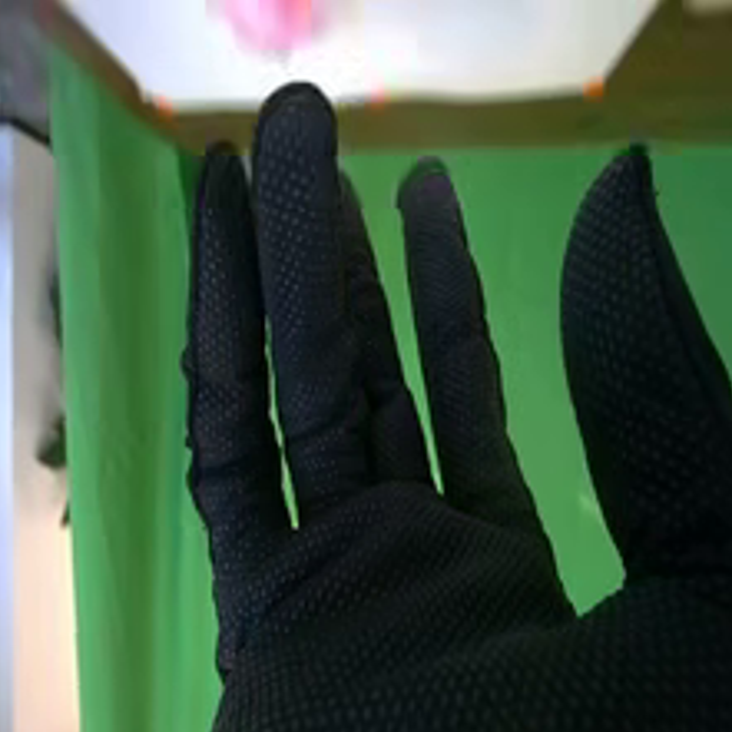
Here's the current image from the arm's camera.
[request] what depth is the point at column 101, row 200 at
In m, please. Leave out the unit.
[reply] 0.662
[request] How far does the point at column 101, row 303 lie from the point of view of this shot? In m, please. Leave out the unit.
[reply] 0.672
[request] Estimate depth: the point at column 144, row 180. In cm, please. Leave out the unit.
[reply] 68.1
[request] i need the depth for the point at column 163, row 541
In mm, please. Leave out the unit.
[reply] 760
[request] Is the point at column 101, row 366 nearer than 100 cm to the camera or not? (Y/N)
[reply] Y
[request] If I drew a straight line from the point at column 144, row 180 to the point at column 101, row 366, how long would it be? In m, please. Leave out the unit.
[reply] 0.206
